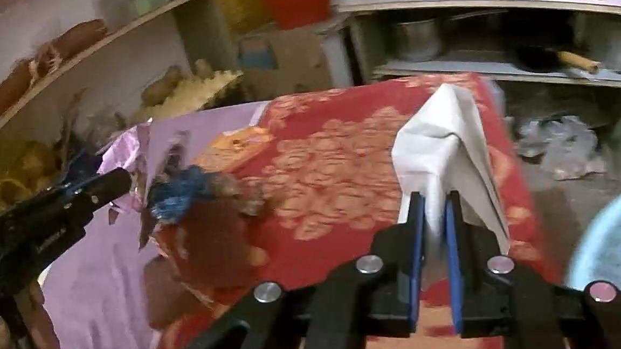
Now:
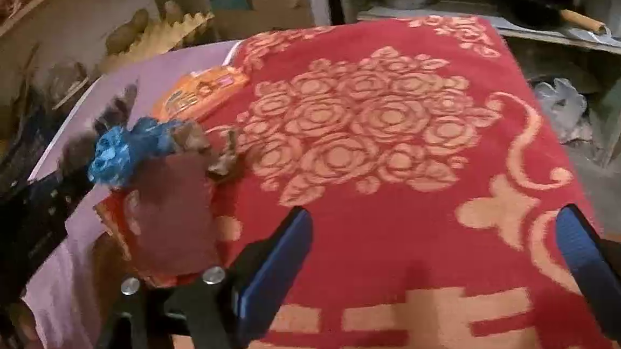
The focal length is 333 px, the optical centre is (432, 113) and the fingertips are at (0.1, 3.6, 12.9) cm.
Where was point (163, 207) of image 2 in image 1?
[205, 239]
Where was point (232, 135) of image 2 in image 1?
[259, 185]
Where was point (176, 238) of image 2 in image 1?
[216, 262]
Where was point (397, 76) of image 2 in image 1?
[394, 134]
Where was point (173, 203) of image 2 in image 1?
[214, 236]
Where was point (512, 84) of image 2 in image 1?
[489, 135]
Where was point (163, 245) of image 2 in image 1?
[205, 267]
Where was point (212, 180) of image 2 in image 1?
[243, 219]
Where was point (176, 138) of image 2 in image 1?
[215, 187]
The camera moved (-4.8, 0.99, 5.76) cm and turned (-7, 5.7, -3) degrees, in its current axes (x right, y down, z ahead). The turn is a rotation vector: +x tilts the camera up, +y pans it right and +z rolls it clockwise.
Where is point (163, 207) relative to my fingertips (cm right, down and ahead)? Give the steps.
Match in image 1: (205, 239)
Lens distortion: too large to triangulate
Depth ≈ 15.3 cm
Right of the camera ≈ -17.2 cm
Down from the camera ≈ 6.0 cm
Offset = (right, down, depth) - fingertips = (-17.2, 6.0, 15.3) - (0.1, 3.6, 12.9) = (-17.3, 2.4, 2.4) cm
Between the fingers? no
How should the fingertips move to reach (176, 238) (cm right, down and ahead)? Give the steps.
Match in image 1: (216, 262)
Lens distortion: too large to triangulate
Depth ≈ 15.1 cm
Right of the camera ≈ -16.1 cm
Down from the camera ≈ 7.8 cm
Offset = (right, down, depth) - fingertips = (-16.1, 7.8, 15.1) - (0.1, 3.6, 12.9) = (-16.2, 4.2, 2.2) cm
Between the fingers? no
